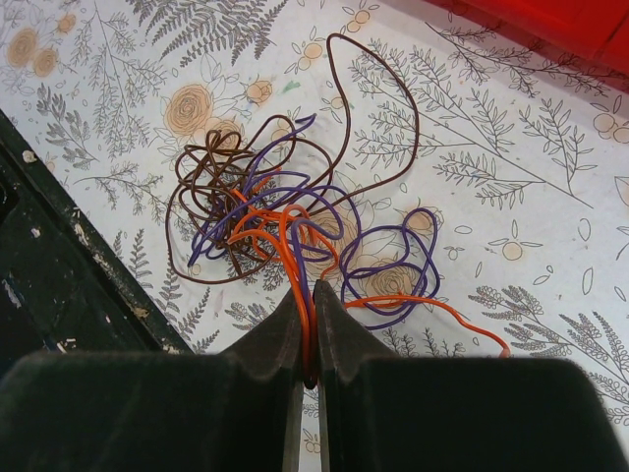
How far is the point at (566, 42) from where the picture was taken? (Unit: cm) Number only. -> 17.4
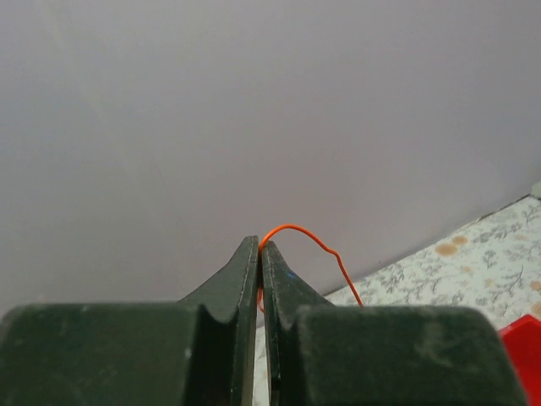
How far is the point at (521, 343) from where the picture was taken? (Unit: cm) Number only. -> 42.8
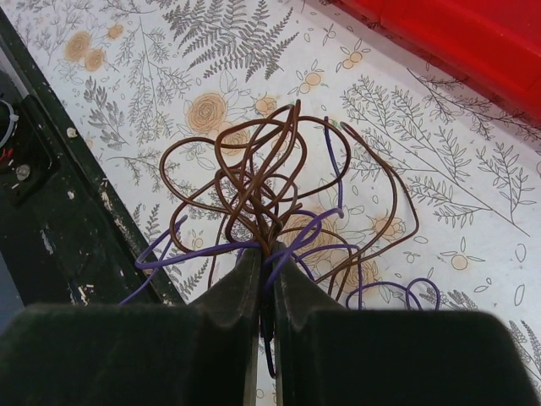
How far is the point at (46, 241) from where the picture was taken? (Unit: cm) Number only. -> 33.1
